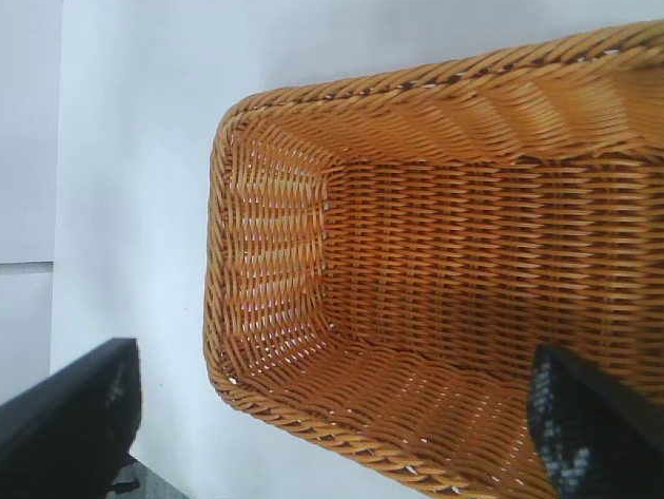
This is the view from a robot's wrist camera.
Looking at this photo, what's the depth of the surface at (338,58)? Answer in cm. around 37.4 cm
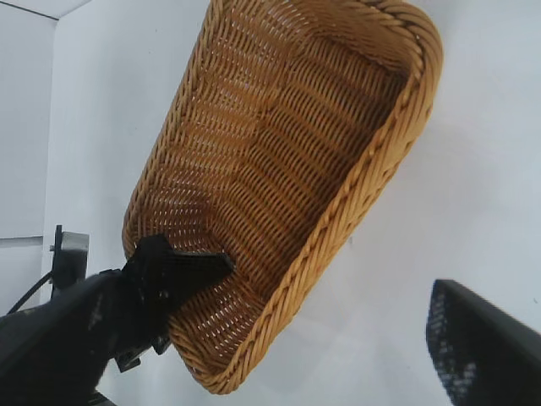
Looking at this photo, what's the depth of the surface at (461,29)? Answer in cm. around 27.5 cm
